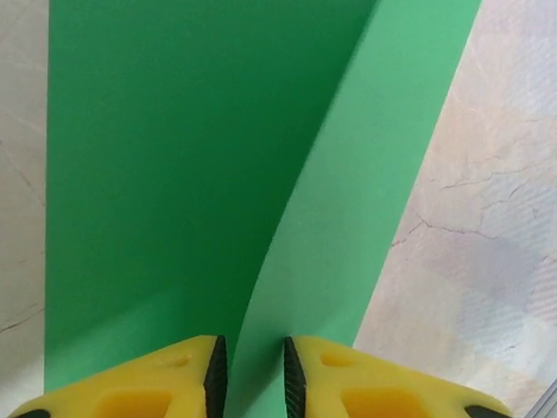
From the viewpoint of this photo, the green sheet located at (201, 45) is ten centimetres away.
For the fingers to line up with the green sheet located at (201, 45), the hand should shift one centimetre to the left.
